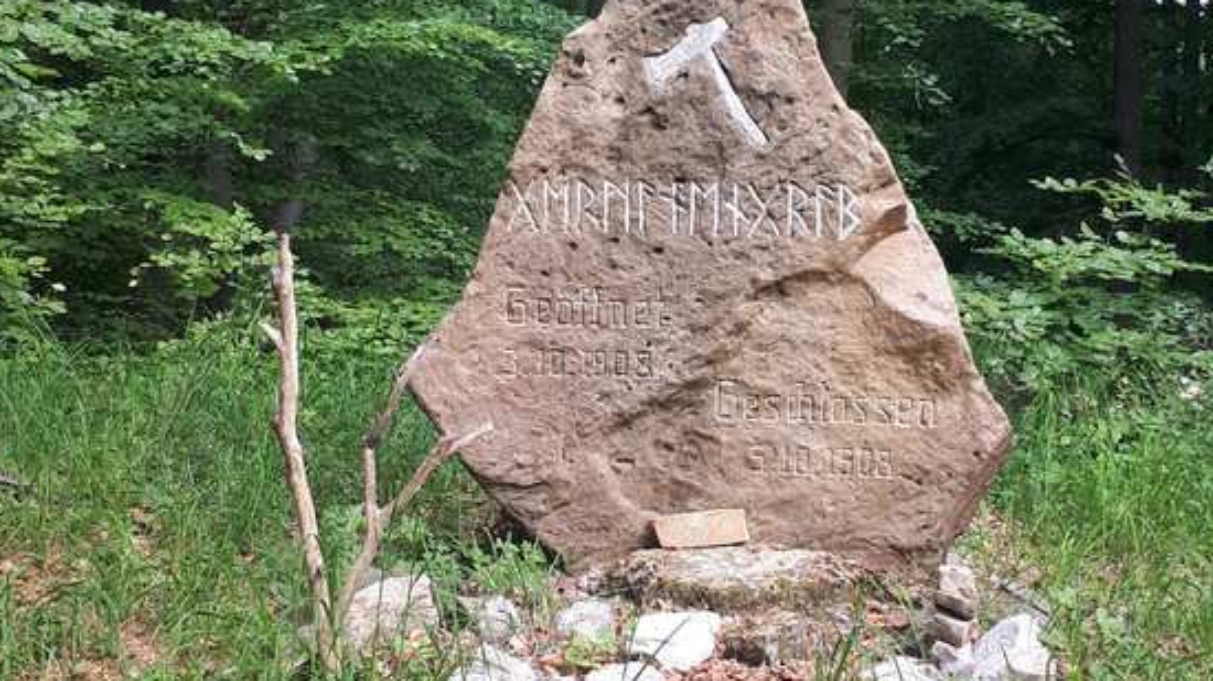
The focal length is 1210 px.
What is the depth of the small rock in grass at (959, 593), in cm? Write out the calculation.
Endpoints: (957, 561), (957, 617)
True size ≈ 16.3 cm
Size in pixels = 617 - 561 = 56 px
Depth = focal length · true size / size in pixels = 1210 · 16.3 / 56 = 352.2 cm
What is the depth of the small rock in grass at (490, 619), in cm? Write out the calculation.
Endpoints: (469, 619), (524, 619)
True size ≈ 14.8 cm
Size in pixels = 524 - 469 = 55 px
Depth = focal length · true size / size in pixels = 1210 · 14.8 / 55 = 325.6 cm
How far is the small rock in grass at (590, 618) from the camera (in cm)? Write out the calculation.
Endpoints: (554, 621), (617, 621)
True size ≈ 17.5 cm
Size in pixels = 617 - 554 = 63 px
Depth = focal length · true size / size in pixels = 1210 · 17.5 / 63 = 336.1 cm
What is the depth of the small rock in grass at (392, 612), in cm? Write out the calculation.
Endpoints: (346, 614), (439, 615)
True size ≈ 24.3 cm
Size in pixels = √((439 - 346)² + (615 - 614)²) = 93 px
Depth = focal length · true size / size in pixels = 1210 · 24.3 / 93 = 316.2 cm
